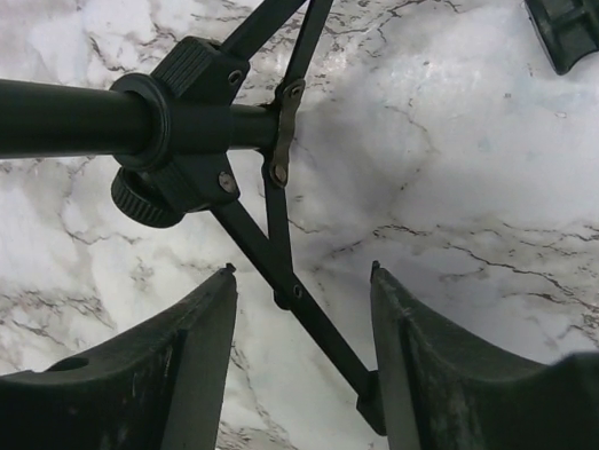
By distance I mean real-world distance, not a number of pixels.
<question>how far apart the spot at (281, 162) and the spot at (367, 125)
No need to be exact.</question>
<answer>It comes to 3 centimeters.</answer>
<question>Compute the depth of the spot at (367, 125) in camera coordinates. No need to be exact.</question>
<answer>15 centimeters.</answer>
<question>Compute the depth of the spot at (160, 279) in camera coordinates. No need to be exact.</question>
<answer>The spot at (160, 279) sits about 21 centimeters away.</answer>
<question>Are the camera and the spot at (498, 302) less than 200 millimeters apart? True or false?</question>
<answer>true</answer>
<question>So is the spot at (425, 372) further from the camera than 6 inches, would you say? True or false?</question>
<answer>false</answer>
